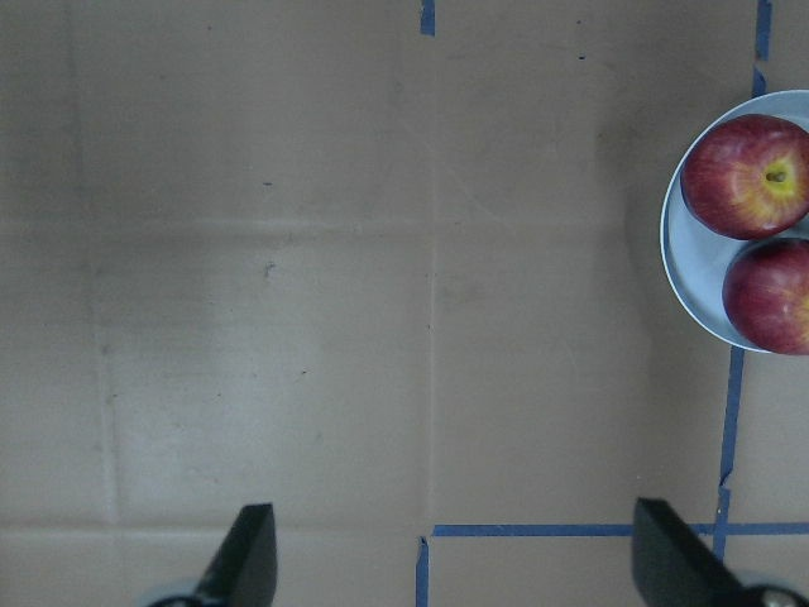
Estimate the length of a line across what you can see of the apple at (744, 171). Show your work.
Real size ≈ 7.7 cm
Edge pixels: (744, 115), (744, 238)
Size in the image = 238 - 115 = 123 px
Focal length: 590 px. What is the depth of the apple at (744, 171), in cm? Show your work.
Distance from the camera = focal length × real size / size in the image = 590 × 7.7 / 123 = 36.9 cm
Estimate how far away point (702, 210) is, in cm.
38.3
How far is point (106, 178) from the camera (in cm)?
42.2
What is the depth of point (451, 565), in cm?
47.1
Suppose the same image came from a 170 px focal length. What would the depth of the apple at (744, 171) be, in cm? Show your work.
Distance from the camera = focal length × real size / size in the image = 170 × 7.7 / 123 = 10.6 cm
